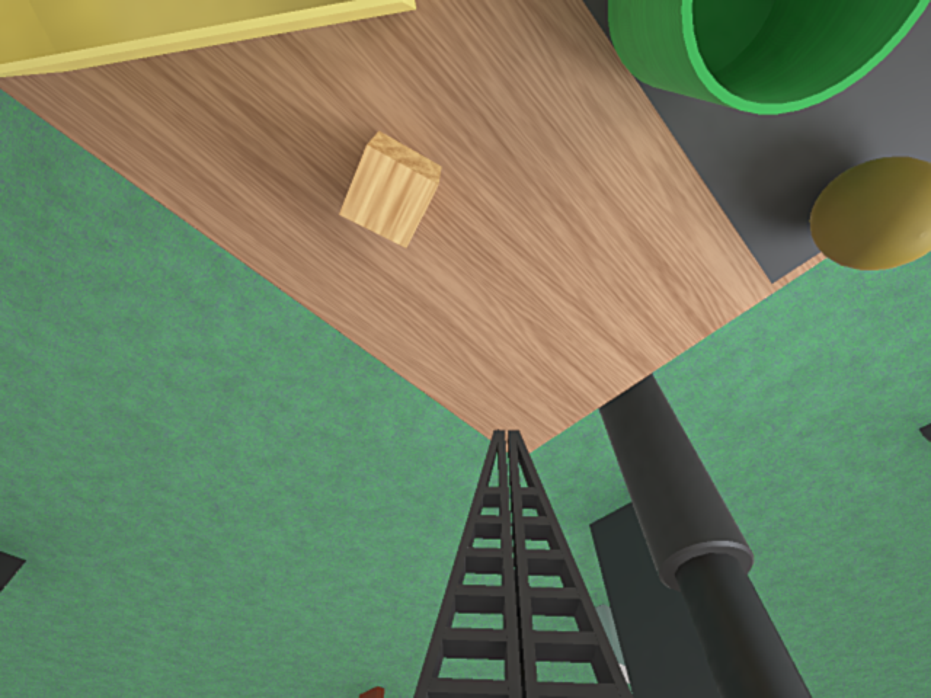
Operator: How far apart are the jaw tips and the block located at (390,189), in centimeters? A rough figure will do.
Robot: 14 cm
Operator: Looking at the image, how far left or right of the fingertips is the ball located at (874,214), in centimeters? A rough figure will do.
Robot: right: 18 cm
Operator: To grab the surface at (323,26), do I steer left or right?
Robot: left
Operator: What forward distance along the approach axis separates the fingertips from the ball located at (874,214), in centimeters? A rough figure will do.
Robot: 13 cm
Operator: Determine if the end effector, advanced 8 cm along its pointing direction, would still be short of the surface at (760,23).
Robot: yes
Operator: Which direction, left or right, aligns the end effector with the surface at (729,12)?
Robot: right
